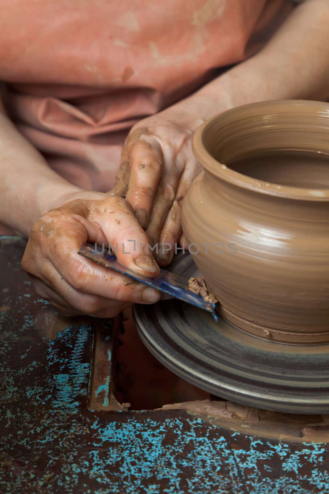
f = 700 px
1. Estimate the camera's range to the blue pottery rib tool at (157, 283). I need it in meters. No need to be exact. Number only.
0.52
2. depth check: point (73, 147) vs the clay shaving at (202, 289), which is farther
point (73, 147)
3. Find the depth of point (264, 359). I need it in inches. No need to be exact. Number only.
20
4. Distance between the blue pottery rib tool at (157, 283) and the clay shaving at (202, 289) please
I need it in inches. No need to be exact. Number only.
2
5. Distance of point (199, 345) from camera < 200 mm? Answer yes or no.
No.
